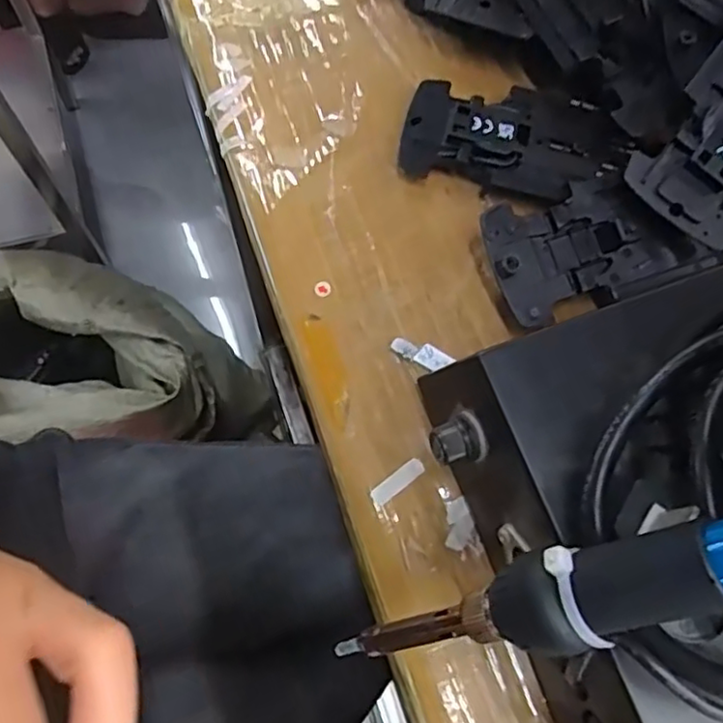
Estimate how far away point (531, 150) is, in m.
0.248
